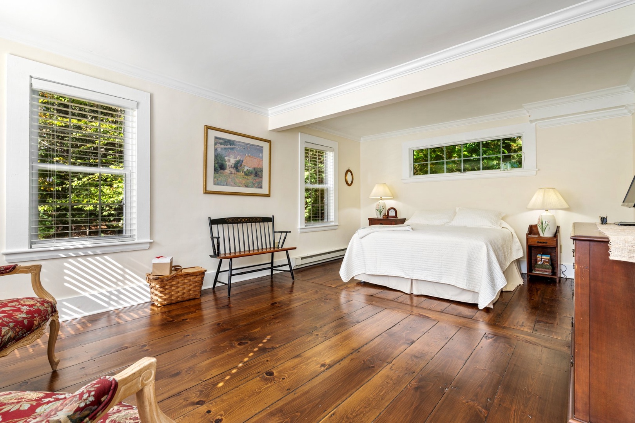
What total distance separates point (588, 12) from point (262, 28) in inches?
96.8

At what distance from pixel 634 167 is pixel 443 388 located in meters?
4.15

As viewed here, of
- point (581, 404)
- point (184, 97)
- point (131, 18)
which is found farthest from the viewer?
point (184, 97)

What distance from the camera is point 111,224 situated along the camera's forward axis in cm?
312

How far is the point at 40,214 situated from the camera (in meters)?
2.70

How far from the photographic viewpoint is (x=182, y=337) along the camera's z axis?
7.81 feet

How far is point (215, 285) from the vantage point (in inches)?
151

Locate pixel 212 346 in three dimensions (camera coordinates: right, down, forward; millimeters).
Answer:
(-765, 987, 2229)

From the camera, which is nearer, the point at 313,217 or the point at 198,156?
the point at 198,156

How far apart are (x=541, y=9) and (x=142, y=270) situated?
4.27m

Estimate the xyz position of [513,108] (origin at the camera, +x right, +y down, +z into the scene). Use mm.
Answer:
(2870, -1508, 4480)

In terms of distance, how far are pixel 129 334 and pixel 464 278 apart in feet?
10.1

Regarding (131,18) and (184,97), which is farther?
(184,97)

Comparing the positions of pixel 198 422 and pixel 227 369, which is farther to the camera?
pixel 227 369

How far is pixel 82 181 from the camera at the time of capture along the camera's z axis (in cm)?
292

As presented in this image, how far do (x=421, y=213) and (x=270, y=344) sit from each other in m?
3.68

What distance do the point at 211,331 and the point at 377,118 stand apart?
13.1 feet

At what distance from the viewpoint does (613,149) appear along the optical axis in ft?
13.1

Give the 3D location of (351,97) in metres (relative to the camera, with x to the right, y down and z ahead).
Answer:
(0.41, -1.37, 3.67)

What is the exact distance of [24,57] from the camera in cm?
261

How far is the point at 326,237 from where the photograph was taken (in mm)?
5641

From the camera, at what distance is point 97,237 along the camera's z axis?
9.95ft

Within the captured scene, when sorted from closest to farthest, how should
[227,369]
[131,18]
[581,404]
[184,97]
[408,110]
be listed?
[581,404], [227,369], [131,18], [184,97], [408,110]
